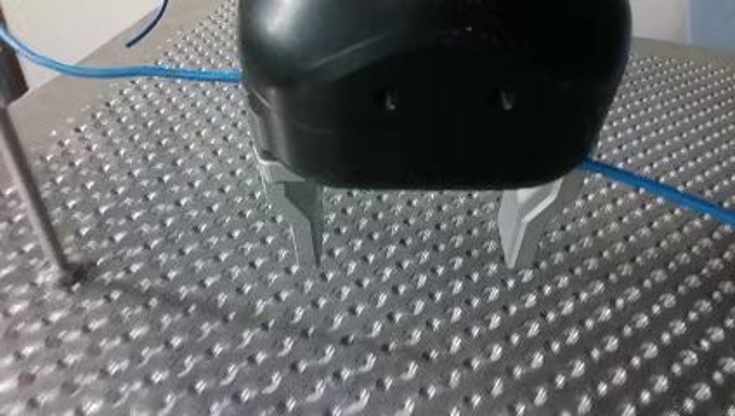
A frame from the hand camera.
> In terms of depth, which comes first from the camera: the spot at <47, 311> or the spot at <382, 221>?
(A) the spot at <47, 311>
(B) the spot at <382, 221>
A
> Distance of the spot at <191, 59> relative to the spot at <47, 311>?
(A) 0.291 meters
(B) 0.170 meters
A
> The spot at <115, 158> and the spot at <273, 309>: which one is nearer to the camera?
(A) the spot at <115, 158>
(B) the spot at <273, 309>
B
> how far the spot at <4, 123> from the spot at <382, 221>
(A) 0.198 meters
(B) 0.289 meters
A
> Given the spot at <191, 59> and the spot at <11, 266>, return the one farther from the camera.
(A) the spot at <191, 59>
(B) the spot at <11, 266>
A
> Estimate the camera's range to the spot at <4, 123>.
(A) 0.402 meters
(B) 0.213 meters
B
> What's the length of the vector from the spot at <273, 309> to the spot at <115, 158>?
(A) 0.172 meters
(B) 0.082 meters
A
